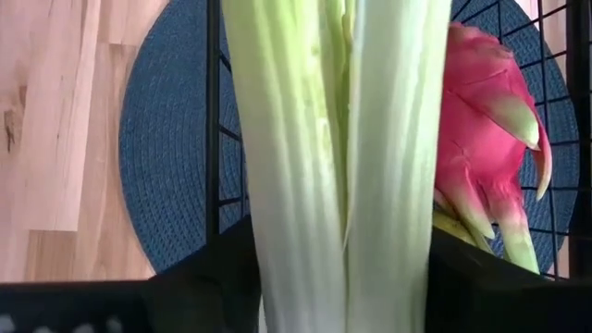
Please report the distance between the fingertips and the pink dragon fruit at (481, 139). Use centimeters. Number only.
Answer: 11.5
